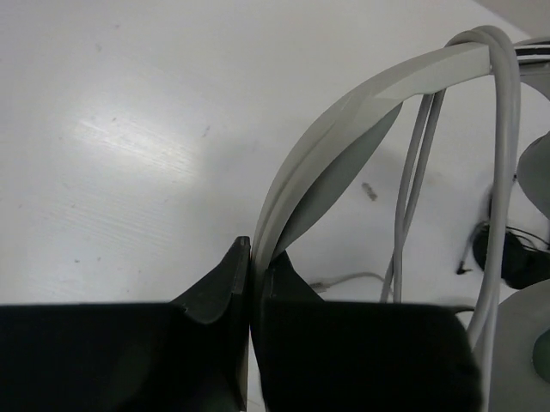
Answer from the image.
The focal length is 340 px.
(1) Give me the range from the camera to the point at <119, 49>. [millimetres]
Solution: around 397 millimetres
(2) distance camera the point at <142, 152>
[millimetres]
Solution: around 416 millimetres
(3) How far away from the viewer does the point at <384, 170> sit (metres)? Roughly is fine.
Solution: around 0.48 metres
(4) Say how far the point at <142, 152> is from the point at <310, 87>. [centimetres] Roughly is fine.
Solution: around 23 centimetres
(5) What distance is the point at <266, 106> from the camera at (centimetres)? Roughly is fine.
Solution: around 44 centimetres
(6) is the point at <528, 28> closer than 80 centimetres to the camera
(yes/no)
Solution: yes
